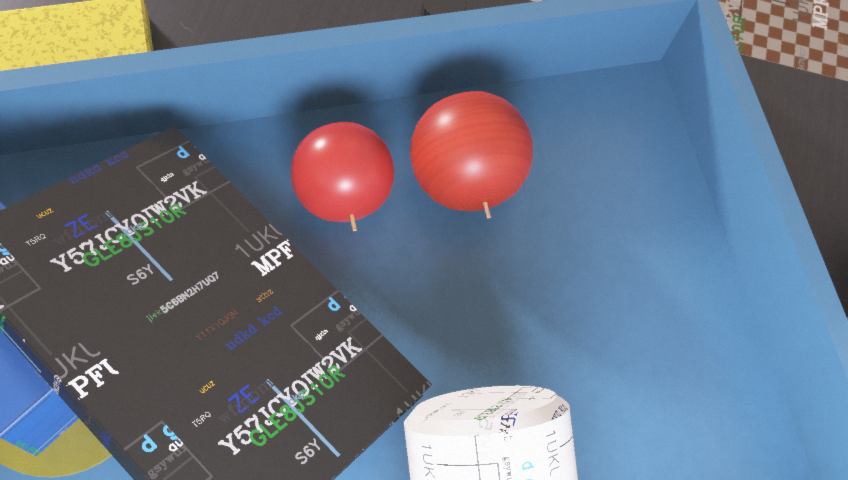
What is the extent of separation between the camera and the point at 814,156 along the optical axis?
0.645 meters

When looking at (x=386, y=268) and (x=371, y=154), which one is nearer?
(x=371, y=154)

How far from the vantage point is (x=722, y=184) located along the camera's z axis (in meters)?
0.603

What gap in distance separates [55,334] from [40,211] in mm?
76

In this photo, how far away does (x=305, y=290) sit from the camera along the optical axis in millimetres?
516

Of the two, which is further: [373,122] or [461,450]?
[373,122]

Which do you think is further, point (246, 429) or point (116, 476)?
point (116, 476)

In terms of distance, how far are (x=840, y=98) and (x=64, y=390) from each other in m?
0.562

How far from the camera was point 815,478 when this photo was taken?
0.552m

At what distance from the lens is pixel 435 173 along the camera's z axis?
0.546 m

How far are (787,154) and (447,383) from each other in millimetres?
300

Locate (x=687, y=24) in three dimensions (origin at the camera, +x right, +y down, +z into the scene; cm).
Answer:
(17.9, -14.6, 61.3)

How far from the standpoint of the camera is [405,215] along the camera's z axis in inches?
23.39

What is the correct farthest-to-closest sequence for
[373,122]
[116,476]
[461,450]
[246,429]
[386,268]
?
[373,122]
[386,268]
[116,476]
[246,429]
[461,450]

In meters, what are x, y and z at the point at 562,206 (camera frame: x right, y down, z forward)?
(0.093, -0.023, 0.608)

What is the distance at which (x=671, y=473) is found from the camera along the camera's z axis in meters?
0.546

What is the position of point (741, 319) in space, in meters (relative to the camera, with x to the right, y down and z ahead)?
(0.207, 0.052, 0.588)

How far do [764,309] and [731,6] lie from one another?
1465 millimetres

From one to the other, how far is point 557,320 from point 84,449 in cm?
29.4

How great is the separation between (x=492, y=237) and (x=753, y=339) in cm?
18.1

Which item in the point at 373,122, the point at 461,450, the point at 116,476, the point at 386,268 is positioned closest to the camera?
the point at 461,450

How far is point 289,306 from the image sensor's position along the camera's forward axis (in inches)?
19.94

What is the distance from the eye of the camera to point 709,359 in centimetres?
57.6
